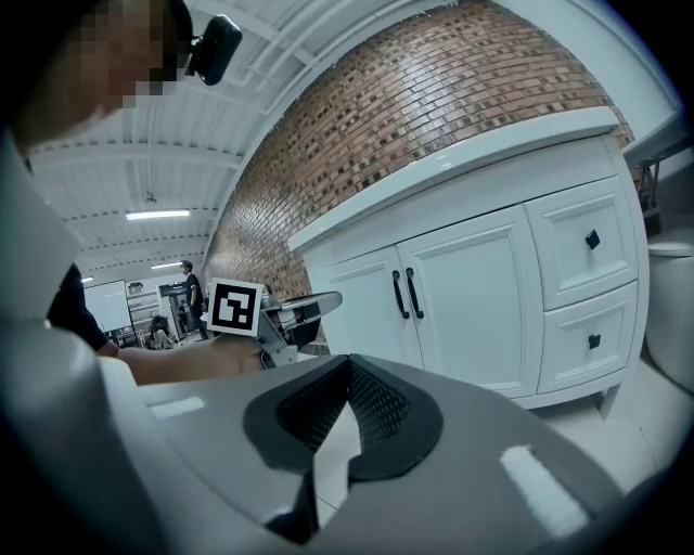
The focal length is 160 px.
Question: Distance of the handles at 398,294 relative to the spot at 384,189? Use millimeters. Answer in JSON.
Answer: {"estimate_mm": 248}

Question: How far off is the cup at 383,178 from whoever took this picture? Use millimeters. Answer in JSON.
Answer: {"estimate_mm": null}

